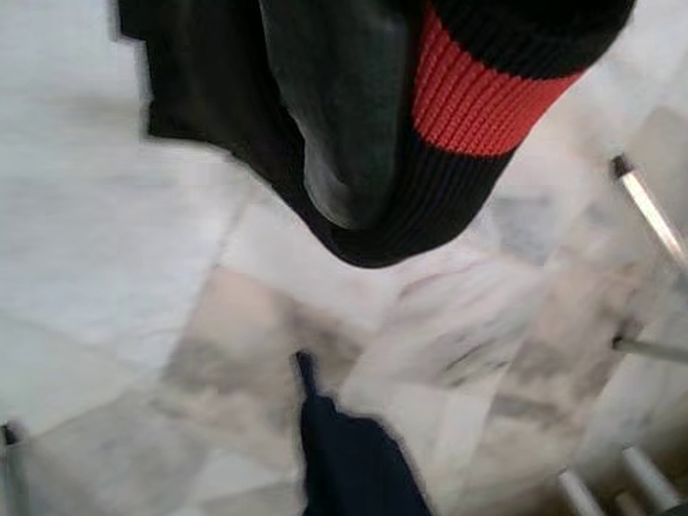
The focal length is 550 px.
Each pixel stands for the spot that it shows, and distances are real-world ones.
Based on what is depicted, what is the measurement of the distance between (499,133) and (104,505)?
1.141 m

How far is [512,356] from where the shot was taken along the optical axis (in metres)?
1.064

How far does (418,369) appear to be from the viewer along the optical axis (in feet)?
3.338

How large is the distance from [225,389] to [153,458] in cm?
19.1

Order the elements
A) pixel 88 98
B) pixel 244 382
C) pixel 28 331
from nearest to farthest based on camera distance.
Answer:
pixel 88 98 → pixel 28 331 → pixel 244 382

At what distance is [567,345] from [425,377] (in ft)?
1.014

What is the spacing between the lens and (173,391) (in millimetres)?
907

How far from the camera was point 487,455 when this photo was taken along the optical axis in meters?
1.232

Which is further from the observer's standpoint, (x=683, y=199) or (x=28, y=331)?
(x=683, y=199)

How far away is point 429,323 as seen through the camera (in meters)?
0.960

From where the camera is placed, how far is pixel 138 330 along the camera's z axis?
0.839 metres

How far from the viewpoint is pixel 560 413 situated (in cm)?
121.6

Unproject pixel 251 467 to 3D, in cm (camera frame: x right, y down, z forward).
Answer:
(-17.4, 39.7, 105.4)

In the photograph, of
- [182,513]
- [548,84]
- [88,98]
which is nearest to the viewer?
[548,84]

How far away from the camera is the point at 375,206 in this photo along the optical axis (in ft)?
0.249

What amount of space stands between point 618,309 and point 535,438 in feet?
1.225

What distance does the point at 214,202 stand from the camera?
760mm

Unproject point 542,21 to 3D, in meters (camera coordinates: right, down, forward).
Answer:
(0.023, -0.027, 0.062)

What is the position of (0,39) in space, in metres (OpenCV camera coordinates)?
(-0.363, -0.232, 0.606)

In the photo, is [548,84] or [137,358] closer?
[548,84]

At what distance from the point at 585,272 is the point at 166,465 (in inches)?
32.86

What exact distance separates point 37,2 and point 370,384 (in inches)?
29.28

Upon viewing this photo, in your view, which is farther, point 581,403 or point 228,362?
point 581,403
